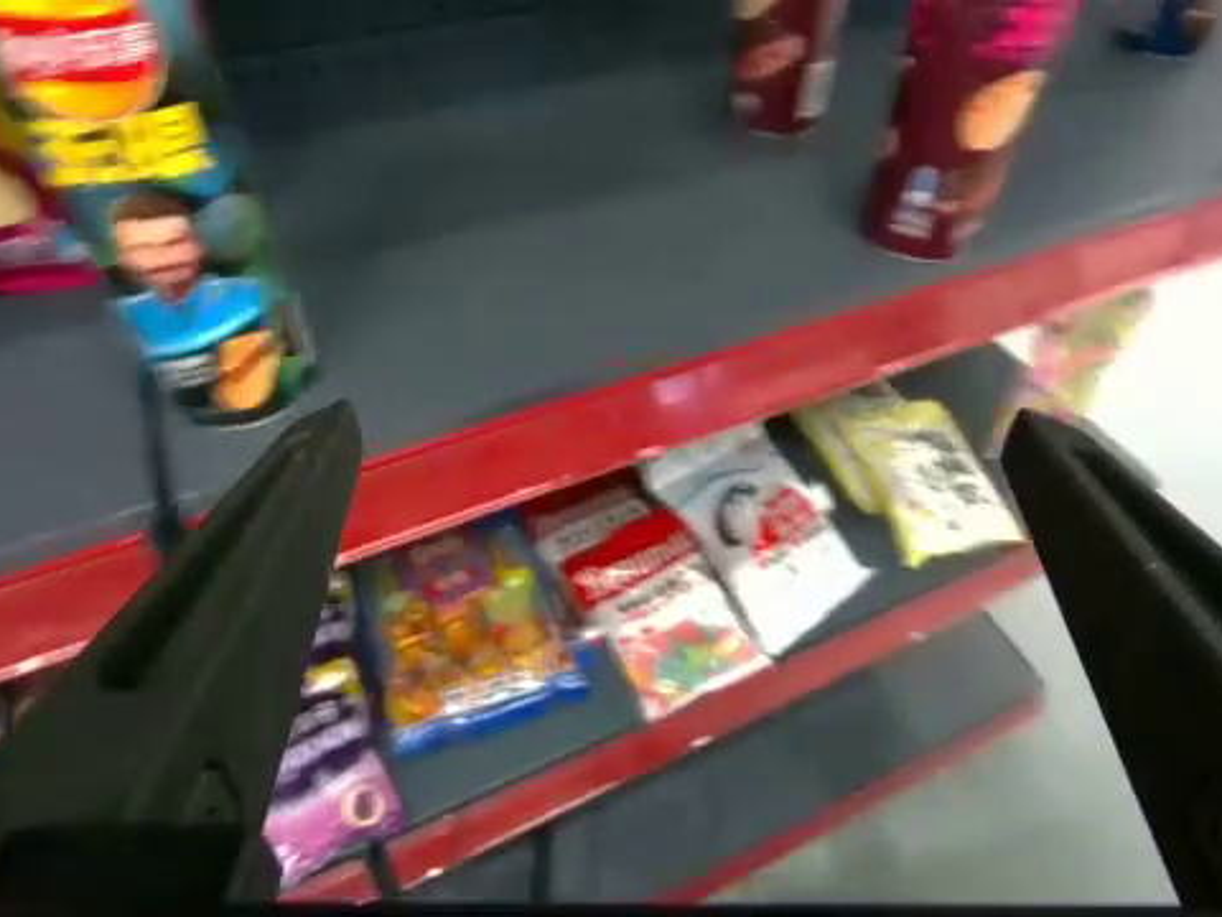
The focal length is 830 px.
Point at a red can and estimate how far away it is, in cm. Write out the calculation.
Position in the image: (775, 80)
Endpoints: (731, 67), (833, 67)
Size in pixels = 833 - 731 = 102 px
Actual size ≈ 6.3 cm
Distance = focal length * actual size / size in pixels = 830 * 6.3 / 102 = 51.3 cm
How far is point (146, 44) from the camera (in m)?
0.242
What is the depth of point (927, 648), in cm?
122.9
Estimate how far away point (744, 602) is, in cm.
75.9
